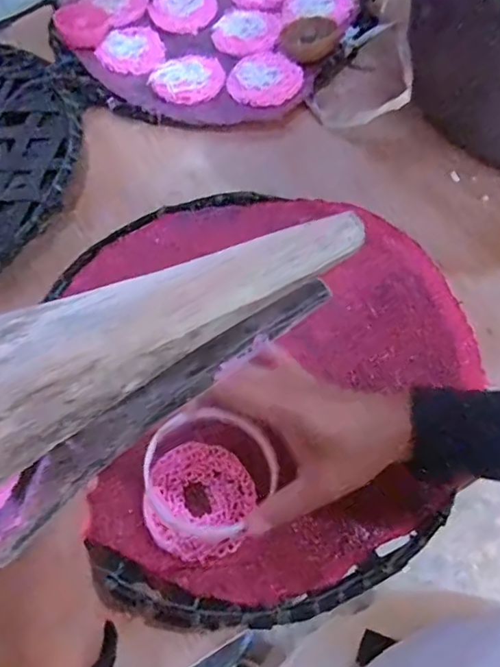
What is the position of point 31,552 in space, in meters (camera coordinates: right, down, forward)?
(-0.096, 0.097, 0.227)

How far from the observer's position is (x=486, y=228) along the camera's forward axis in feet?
1.695

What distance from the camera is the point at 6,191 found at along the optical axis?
51.2cm

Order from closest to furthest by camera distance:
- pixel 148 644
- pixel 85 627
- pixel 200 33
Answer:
pixel 85 627 < pixel 148 644 < pixel 200 33

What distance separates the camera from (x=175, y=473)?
1.267 feet

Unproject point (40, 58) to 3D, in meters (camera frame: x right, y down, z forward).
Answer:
(-0.243, -0.316, 0.625)

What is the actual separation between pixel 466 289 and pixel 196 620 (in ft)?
1.136

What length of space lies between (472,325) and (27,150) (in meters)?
0.449

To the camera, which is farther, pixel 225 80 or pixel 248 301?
pixel 225 80

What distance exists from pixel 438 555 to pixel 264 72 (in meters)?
1.085

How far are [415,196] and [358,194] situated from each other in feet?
0.178

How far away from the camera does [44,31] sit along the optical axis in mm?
666

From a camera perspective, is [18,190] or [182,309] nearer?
[182,309]

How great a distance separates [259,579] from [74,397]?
0.248 metres

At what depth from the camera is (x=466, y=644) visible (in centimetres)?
28.2

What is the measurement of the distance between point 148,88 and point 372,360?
15.08 inches

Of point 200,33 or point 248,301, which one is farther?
point 200,33

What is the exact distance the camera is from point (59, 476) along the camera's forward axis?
0.194 m

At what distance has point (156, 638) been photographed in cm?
34.9

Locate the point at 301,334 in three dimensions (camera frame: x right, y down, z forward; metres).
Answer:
(0.042, 0.002, 0.449)

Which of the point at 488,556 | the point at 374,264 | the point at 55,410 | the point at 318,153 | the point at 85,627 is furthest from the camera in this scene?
the point at 488,556

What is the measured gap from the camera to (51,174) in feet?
1.706

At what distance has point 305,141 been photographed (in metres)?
0.571
